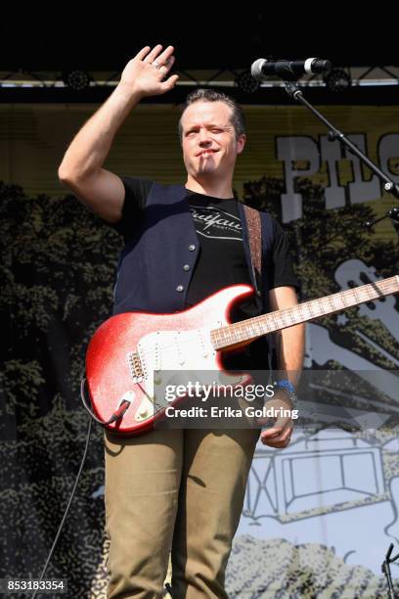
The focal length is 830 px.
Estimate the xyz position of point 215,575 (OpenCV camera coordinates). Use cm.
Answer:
(5, 83, 248)

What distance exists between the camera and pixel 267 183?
16.6ft

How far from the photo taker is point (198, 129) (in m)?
3.03

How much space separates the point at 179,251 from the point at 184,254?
24 millimetres

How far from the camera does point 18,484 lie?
4.54 m

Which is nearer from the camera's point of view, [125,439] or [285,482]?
[125,439]

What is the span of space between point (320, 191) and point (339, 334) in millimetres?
894

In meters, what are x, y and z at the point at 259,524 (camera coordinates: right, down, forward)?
(0.33, 1.24, 4.56)

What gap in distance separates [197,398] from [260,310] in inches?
16.3

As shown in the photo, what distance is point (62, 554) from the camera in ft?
14.6

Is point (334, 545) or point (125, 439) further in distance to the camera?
point (334, 545)

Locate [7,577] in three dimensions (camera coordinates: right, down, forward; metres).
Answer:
(-1.01, 1.46, 4.33)

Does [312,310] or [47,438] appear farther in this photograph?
[47,438]

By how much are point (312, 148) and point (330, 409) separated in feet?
5.35

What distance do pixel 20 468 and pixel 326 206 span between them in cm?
238

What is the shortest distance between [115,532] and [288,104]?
340cm

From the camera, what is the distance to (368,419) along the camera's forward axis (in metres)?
4.73

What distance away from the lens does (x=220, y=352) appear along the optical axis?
263 centimetres

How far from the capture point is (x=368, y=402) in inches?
187

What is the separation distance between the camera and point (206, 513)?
255 cm

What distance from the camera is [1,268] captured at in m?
4.76
